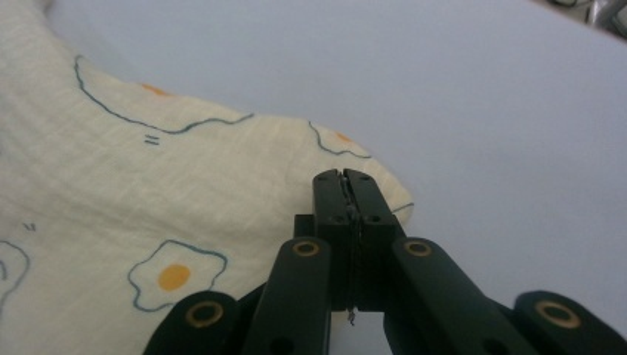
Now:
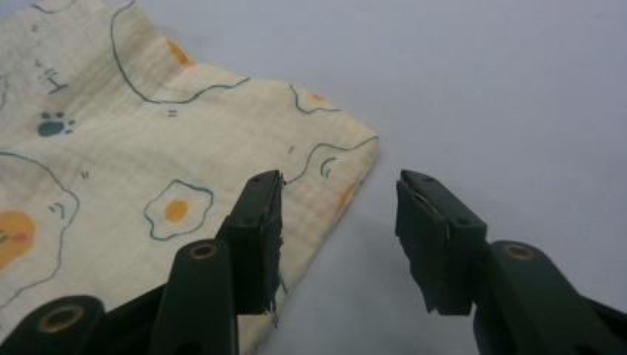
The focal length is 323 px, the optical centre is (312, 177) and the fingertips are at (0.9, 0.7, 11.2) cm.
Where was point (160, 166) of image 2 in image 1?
[146, 221]
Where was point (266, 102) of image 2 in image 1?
[281, 141]
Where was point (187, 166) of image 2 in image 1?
[186, 222]
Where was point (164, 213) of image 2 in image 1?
[157, 279]
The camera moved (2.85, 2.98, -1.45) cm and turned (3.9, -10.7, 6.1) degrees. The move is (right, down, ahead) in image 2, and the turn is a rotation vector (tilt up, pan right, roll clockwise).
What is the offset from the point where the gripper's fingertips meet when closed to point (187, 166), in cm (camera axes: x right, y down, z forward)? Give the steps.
In image 1: (186, 222)
Lens distortion: small
With the camera's turn undone = (186, 222) rotated by (-3.9, 10.7, -6.1) degrees = (257, 251)
Disparity in y = 251 − 166 = 85 px
Pixels from centre = 251 − 177 = 74 px
Depth = (focal length × move down − pixels from centre × move ahead) / disparity = (323 × 2.98 − 74 × (-1.45)) / 85 = (962.54 − (-107.3)) / 85 = 1069.84 / 85 = 12.6 cm
Right of the camera = (x − centre x) × depth / focal length = (187 − 312) × 12.6 / 323 = -4.9 cm
Down from the camera = (y − centre y) × depth / focal length = (166 − 177) × 12.6 / 323 = -0.4 cm
From the fingertips = (right, down, depth) − fingertips = (-4.9, -0.4, 12.6) − (0.9, 0.7, 11.2) = (-5.8, -1.1, 1.4) cm
Is that point where the fingertips would close? no
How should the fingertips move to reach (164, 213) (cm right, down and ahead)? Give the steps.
In image 1: (157, 279)
Lens distortion: small
With the camera's turn undone = (157, 279) rotated by (-3.9, 10.7, -6.1) degrees = (235, 308)
Disparity in y = 308 − 213 = 95 px
Pixels from centre = 308 − 177 = 131 px
Depth = (focal length × move down − pixels from centre × move ahead) / disparity = (323 × 2.98 − 131 × (-1.45)) / 95 = (962.54 − (-189.95)) / 95 = 1152.49 / 95 = 12.1 cm
Right of the camera = (x − centre x) × depth / focal length = (164 − 312) × 12.1 / 323 = -5.5 cm
Down from the camera = (y − centre y) × depth / focal length = (213 − 177) × 12.1 / 323 = 1.3 cm
From the fingertips = (right, down, depth) − fingertips = (-5.5, 1.3, 12.1) − (0.9, 0.7, 11.2) = (-6.4, 0.6, 0.9) cm
Is that point where the fingertips would close? no
